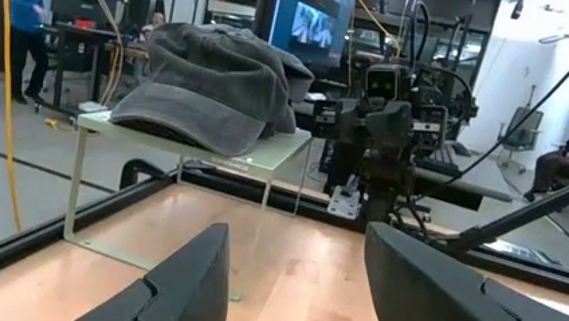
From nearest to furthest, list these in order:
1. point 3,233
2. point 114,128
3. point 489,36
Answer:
point 114,128
point 3,233
point 489,36

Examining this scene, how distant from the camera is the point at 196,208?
69.9 centimetres

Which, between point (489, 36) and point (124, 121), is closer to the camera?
point (124, 121)

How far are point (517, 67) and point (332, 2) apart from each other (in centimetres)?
438.5

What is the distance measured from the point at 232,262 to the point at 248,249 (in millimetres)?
54

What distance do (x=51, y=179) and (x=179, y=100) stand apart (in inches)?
111.14

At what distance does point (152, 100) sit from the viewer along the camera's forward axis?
441 millimetres

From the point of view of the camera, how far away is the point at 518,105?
202.66 inches

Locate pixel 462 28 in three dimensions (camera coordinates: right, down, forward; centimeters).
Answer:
(202.3, -150.5, 510.0)

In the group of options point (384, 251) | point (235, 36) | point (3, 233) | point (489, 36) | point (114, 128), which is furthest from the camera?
point (489, 36)

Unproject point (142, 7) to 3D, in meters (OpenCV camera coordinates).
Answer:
(-1.664, -1.791, 4.981)

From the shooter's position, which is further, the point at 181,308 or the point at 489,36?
the point at 489,36

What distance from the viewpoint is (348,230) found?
77.3cm

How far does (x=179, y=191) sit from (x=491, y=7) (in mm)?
5325

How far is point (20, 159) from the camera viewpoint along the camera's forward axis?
304.8 centimetres

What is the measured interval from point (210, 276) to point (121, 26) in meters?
5.188

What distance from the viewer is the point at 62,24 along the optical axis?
414.7 cm

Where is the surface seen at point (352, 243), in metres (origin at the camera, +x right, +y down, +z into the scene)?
(0.108, 0.135, 0.715)

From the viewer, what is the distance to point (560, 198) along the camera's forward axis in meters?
0.705

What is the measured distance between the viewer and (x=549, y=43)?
5023mm

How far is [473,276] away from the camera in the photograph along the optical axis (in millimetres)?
78

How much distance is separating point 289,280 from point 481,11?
5397 millimetres

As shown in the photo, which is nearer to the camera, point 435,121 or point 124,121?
point 124,121
